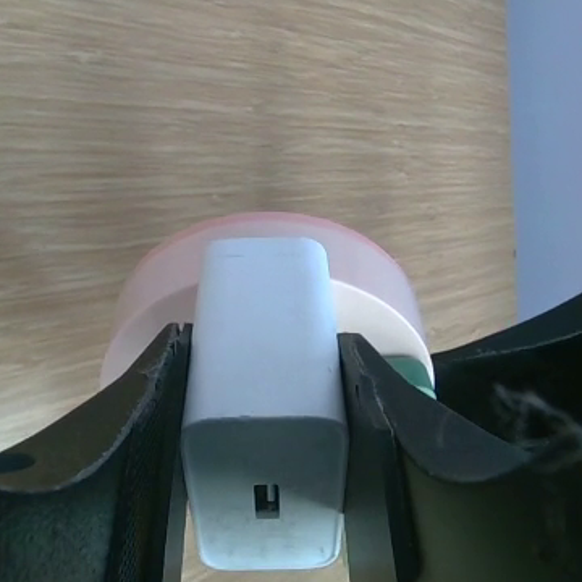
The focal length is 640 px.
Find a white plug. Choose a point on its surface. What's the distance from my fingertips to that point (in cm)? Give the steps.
Where the fingertips would meet: pixel (265, 349), depth ~ 14.9 cm
White plug: pixel (265, 442), depth ~ 11.8 cm
Ahead = object depth - fingertip depth = 11.8 - 14.9 = -3.1 cm
Right of the fingertips ~ 0.1 cm
Down from the fingertips ~ 1.3 cm
Distance = sqrt(ahead**2 + right**2 + down**2) = sqrt((-3.1)**2 + 0.1**2 + 1.3**2) = 3.4 cm
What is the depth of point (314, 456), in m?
0.121
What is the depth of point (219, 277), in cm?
14.4
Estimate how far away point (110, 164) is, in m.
0.300
